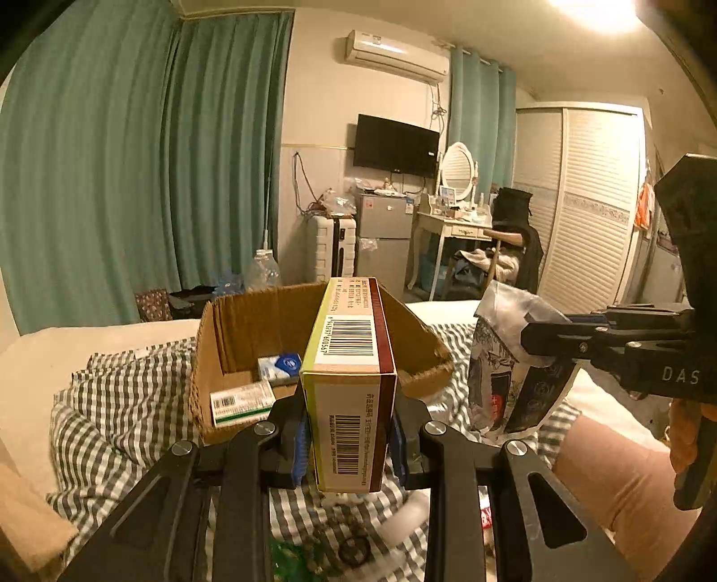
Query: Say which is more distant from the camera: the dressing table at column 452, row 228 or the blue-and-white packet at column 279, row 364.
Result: The dressing table
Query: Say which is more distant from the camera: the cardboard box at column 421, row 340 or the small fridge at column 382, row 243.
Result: The small fridge
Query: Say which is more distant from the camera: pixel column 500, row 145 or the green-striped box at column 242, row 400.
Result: Pixel column 500, row 145
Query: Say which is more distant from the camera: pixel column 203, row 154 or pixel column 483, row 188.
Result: Pixel column 483, row 188
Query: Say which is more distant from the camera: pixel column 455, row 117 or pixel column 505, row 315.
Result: Pixel column 455, row 117
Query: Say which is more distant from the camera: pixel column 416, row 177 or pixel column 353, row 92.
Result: Pixel column 416, row 177
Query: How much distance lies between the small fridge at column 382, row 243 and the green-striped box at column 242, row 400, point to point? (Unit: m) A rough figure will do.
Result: About 1.7m
